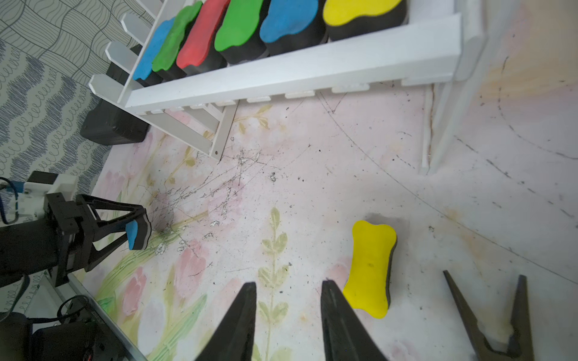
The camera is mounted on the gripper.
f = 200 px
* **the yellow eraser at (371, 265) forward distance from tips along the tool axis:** 6.1cm
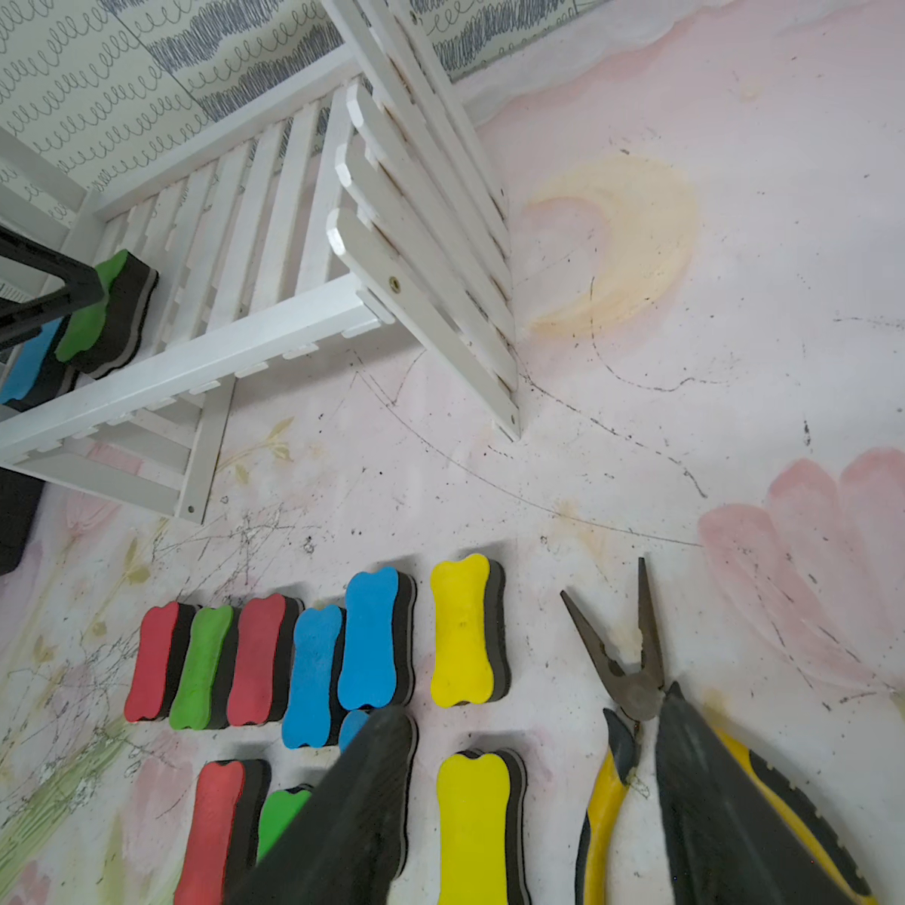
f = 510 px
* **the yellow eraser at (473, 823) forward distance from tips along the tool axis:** 7.2cm
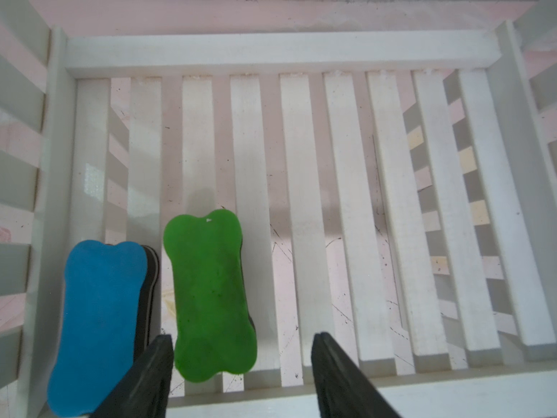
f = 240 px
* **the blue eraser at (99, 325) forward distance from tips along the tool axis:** 1.4cm
